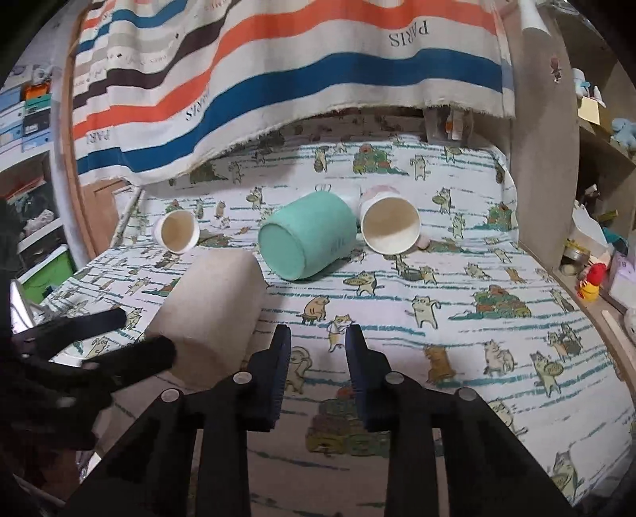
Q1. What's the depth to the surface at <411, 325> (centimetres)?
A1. Depth: 20.7 cm.

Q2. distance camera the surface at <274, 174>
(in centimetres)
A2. It's about 48.7 cm away.

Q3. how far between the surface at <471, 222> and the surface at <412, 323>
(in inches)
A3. Best guess: 13.2 in.

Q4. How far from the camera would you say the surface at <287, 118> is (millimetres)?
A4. Around 385 mm.

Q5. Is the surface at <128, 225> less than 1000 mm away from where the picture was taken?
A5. yep

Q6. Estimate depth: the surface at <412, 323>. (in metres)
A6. The surface at <412, 323> sits about 0.209 m away.

